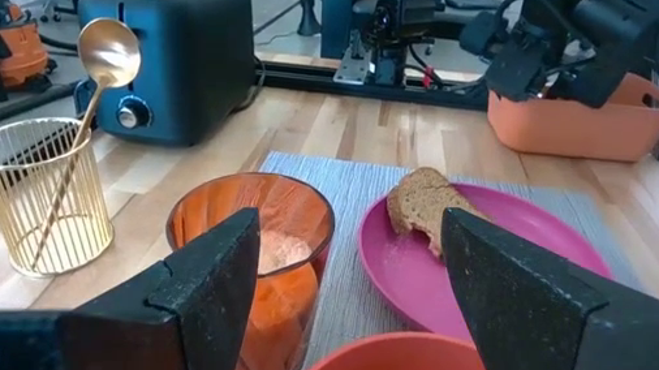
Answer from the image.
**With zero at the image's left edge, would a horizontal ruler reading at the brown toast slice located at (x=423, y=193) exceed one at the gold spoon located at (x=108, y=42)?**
yes

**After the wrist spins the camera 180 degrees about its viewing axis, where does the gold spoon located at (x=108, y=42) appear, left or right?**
right

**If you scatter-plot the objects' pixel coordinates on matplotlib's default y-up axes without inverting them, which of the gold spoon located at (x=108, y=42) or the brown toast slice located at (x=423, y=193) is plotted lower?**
the gold spoon

